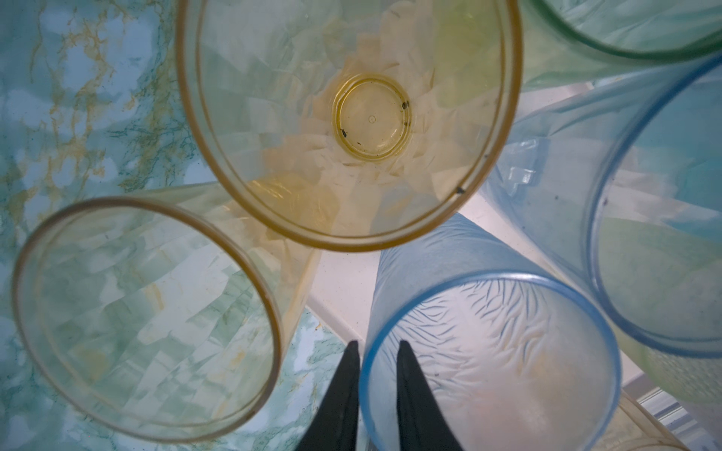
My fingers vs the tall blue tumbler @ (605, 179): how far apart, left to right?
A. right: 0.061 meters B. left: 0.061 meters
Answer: A
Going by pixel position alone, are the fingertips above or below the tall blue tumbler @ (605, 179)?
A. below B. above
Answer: A
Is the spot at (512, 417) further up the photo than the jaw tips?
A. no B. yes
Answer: A
